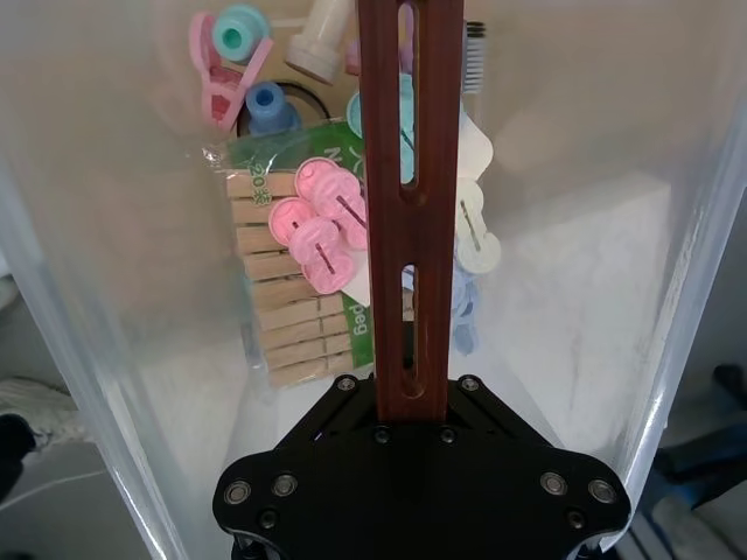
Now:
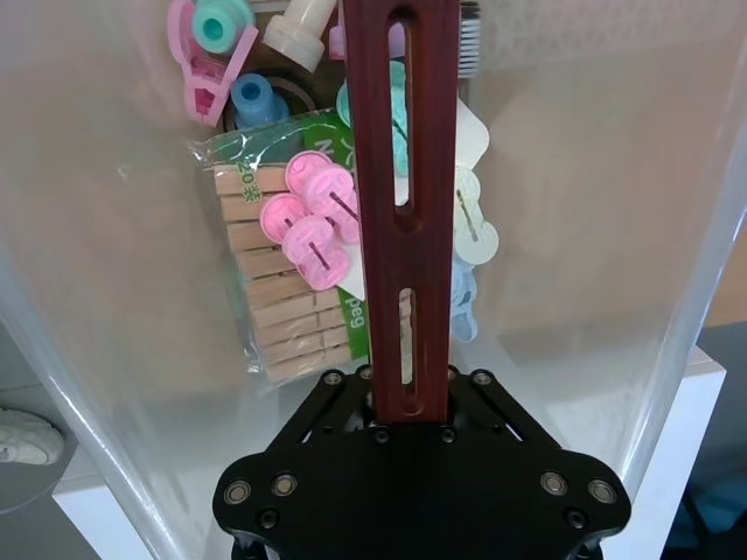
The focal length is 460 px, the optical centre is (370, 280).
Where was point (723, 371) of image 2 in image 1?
[671, 188]
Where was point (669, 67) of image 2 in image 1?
out of view
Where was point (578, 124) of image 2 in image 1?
out of view
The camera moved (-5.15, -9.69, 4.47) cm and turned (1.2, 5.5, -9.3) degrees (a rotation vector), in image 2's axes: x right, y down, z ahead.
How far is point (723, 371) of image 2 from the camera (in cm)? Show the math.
In image 1: (671, 188)
Lens distortion: small
With the camera's turn undone = (671, 188) rotated by (-1.2, -5.5, 9.3) degrees = (620, 246)
Parallax in y = 246 - 371 = -125 px
Pixels from centre = 246 - 280 = -34 px
Depth = (focal length * move down - pixels from centre * move ahead) / parallax = (460 * (-9.69) - (-34) * 4.47) / (-125) = (-4457.4 - (-151.98)) / (-125) = -4305.42 / (-125) = 34.4 cm
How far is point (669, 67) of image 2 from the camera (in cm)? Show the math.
In image 1: out of view, so can't triangulate
Depth by eye ~ 25.4 cm
